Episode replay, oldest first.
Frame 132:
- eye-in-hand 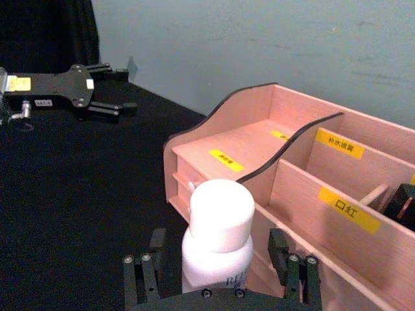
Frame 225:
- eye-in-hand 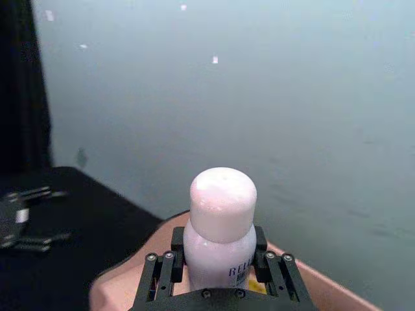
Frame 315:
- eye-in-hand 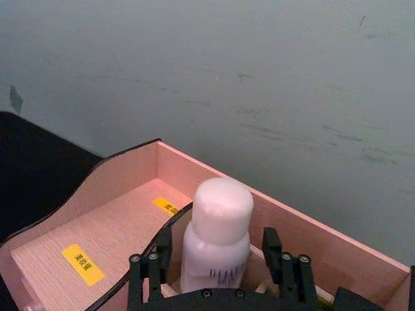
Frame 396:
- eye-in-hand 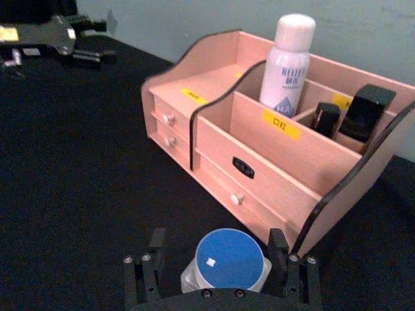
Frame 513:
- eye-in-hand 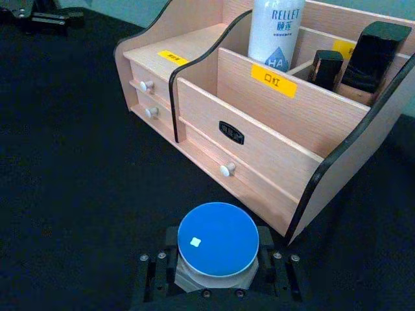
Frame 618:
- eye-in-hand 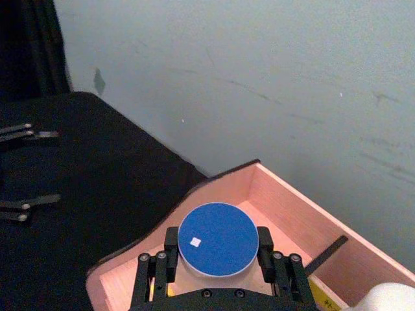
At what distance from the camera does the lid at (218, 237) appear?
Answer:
~5.8 inches.
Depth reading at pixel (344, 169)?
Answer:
~11.1 inches.
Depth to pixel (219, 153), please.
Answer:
~16.8 inches.
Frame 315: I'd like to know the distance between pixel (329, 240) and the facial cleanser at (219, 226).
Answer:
~4.7 inches.
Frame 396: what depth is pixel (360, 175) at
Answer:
~8.7 inches.
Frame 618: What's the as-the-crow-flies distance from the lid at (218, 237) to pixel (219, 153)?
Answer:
~11.2 inches.
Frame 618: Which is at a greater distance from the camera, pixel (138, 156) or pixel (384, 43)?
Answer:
Pixel (138, 156).
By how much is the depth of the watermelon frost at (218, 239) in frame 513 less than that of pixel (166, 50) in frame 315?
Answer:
8.0 inches.
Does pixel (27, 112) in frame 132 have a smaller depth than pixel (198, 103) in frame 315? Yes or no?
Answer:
Yes.
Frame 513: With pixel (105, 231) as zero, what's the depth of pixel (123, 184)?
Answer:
~1.5 inches.
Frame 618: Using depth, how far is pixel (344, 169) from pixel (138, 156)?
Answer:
~14.0 inches.
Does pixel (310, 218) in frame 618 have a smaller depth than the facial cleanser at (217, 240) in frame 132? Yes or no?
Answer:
No.
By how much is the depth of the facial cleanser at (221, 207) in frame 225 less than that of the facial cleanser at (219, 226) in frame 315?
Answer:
1.0 inches.
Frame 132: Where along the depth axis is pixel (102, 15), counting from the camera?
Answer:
~31.6 inches.
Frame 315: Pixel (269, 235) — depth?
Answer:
~6.0 inches.
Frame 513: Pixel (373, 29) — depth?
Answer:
~7.2 inches.
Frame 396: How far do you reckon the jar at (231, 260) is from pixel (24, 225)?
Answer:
~9.2 inches.
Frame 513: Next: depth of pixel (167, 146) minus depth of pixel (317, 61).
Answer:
~4.0 inches.
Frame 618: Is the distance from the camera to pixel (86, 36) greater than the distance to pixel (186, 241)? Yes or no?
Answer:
Yes.
